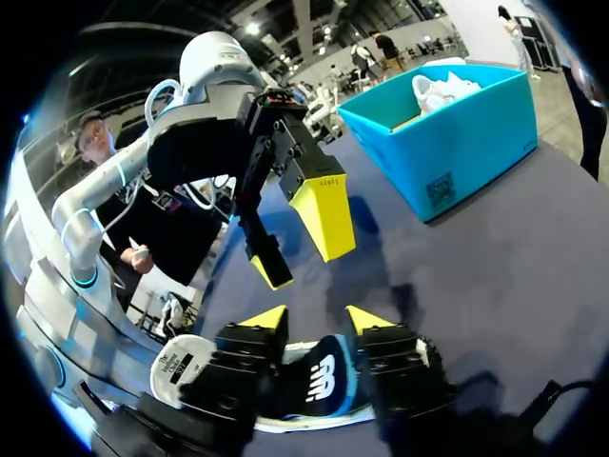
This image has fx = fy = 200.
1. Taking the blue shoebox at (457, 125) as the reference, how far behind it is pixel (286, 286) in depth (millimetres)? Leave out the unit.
193
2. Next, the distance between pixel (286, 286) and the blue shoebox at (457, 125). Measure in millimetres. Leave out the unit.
363
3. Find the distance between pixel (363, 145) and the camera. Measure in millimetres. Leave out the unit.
413
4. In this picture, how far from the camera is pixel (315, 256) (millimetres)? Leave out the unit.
359
